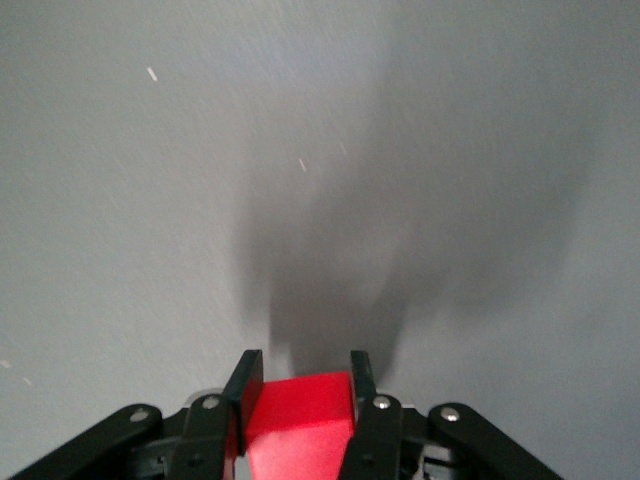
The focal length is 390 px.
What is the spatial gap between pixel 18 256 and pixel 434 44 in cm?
19.9

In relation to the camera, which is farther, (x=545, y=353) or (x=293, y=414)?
(x=545, y=353)

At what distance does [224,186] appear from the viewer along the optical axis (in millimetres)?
164

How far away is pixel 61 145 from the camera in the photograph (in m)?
0.162

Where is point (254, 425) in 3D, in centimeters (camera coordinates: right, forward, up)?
(-2.2, 12.5, -6.0)

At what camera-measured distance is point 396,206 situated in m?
0.164

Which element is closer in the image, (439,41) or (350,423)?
(350,423)

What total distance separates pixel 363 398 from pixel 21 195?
0.540ft

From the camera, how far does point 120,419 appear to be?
0.352 feet

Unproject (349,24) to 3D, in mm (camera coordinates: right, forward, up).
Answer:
(11, 154, 87)

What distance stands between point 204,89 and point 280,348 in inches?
4.55

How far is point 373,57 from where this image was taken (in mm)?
155

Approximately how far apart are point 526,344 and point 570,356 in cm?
2.1

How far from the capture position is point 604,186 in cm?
16.2

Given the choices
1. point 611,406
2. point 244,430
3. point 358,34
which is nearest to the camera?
point 244,430

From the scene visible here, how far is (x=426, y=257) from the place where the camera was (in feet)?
0.548

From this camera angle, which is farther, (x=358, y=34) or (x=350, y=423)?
(x=358, y=34)

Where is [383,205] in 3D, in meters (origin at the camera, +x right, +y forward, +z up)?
(0.026, 0.164, 0.015)

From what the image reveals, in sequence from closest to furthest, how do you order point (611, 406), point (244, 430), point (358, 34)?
point (244, 430) → point (358, 34) → point (611, 406)

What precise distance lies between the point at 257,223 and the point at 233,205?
1.3cm

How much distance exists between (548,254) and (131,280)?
7.19 inches

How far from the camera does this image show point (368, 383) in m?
0.130

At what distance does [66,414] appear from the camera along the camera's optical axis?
0.180 metres
